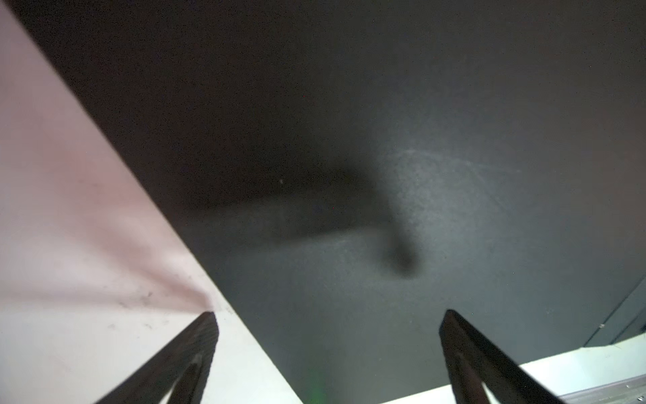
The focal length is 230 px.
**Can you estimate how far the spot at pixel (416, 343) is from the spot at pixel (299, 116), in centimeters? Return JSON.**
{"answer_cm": 15.0}

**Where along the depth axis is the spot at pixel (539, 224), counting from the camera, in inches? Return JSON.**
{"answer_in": 4.0}

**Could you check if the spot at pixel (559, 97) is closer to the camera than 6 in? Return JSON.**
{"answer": true}

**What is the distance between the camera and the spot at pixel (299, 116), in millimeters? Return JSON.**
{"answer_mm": 63}

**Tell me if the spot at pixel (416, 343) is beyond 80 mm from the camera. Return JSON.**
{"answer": true}

